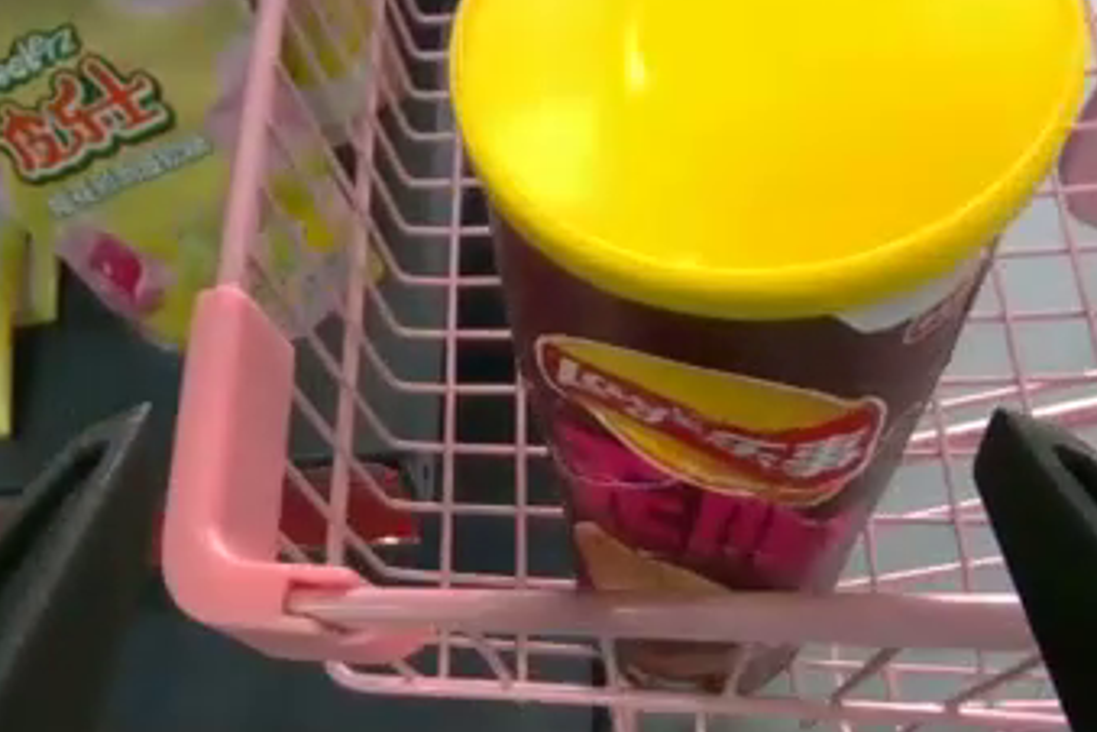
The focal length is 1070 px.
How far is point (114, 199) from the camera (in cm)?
43.1
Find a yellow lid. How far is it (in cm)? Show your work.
Location: (771, 72)
Edge pixels: (457, 106), (1075, 106)
Size in pixels = 1075 - 457 = 618 px
Actual size ≈ 6.5 cm
Distance = focal length × actual size / size in pixels = 1070 × 6.5 / 618 = 11.3 cm
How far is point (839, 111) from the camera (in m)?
0.11
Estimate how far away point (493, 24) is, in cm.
12.5
